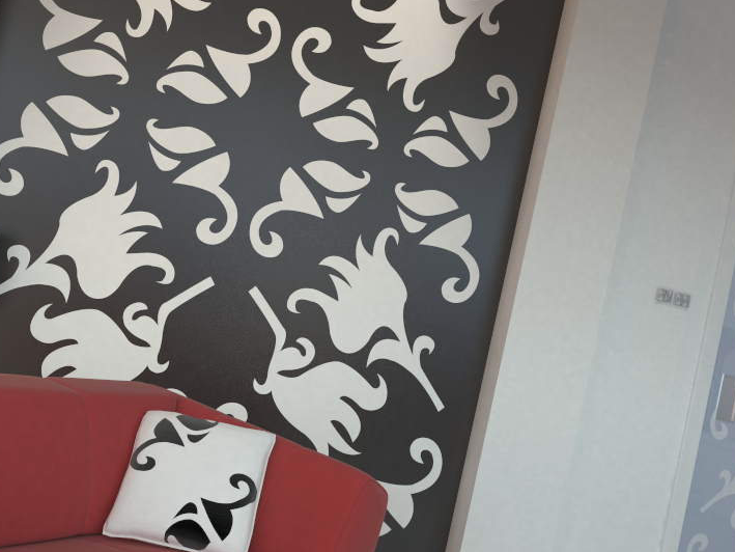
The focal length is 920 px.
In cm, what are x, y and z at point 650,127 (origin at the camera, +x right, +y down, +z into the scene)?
(132, -70, 428)

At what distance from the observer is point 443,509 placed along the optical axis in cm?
412

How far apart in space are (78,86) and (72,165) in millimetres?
335

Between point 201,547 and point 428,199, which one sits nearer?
point 201,547

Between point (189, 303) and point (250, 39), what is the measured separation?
117 centimetres

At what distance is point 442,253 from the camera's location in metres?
4.12

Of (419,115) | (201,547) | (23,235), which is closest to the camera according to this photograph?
(201,547)

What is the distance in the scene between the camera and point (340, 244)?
4039 mm

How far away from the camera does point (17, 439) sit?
236 centimetres

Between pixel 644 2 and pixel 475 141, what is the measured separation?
97 centimetres

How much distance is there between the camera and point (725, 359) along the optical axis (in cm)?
444

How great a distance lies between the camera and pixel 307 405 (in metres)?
4.02

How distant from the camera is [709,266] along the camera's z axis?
433cm

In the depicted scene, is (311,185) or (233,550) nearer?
(233,550)

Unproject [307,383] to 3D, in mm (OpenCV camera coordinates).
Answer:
(-262, 465, 4020)

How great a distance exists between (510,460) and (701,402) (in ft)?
3.34

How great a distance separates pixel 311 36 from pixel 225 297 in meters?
1.20

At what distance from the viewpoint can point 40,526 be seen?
2.41 metres

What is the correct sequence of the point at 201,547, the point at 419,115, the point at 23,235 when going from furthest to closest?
the point at 419,115, the point at 23,235, the point at 201,547

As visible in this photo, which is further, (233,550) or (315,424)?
(315,424)

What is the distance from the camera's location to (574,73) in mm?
4005

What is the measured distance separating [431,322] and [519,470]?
738 mm

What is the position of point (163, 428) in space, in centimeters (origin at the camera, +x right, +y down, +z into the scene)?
(-59, 44, 269)
